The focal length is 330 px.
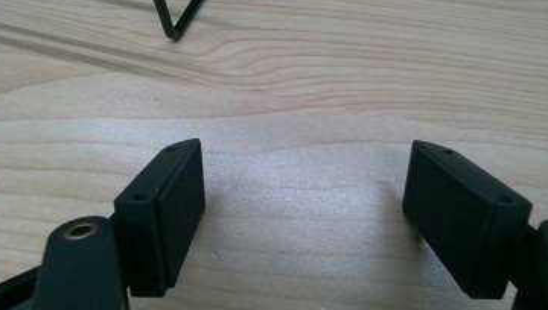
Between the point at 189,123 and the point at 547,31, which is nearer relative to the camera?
the point at 189,123

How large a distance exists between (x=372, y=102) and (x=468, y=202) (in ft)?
0.214

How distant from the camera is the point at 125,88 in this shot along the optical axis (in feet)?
0.422

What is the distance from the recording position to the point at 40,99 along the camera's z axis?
12.6 centimetres

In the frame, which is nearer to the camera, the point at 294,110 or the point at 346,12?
the point at 294,110

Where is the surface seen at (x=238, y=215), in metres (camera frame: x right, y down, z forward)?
(-0.011, 0.019, 0.105)

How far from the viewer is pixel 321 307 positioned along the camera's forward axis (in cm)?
9.3

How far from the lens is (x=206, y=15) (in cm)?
14.8

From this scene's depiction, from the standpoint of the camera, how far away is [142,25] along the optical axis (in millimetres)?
145

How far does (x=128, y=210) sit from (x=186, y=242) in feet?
0.065

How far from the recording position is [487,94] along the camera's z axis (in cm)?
12.8

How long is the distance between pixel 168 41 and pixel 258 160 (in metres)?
0.069

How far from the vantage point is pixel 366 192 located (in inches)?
4.28

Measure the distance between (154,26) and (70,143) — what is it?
0.062 m

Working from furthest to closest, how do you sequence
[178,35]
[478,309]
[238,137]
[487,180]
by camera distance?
[178,35] → [238,137] → [478,309] → [487,180]

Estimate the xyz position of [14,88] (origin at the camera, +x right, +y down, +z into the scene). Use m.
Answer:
(-0.101, -0.026, 0.129)

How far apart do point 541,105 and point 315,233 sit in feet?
0.339

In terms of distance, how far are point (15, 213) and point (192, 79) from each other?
74mm

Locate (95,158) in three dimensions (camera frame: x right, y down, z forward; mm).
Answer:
(-62, 1, 114)

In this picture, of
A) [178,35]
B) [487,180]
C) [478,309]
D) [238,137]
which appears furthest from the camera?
[178,35]

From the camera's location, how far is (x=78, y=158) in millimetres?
114

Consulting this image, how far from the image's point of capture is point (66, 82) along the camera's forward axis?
13.0 centimetres
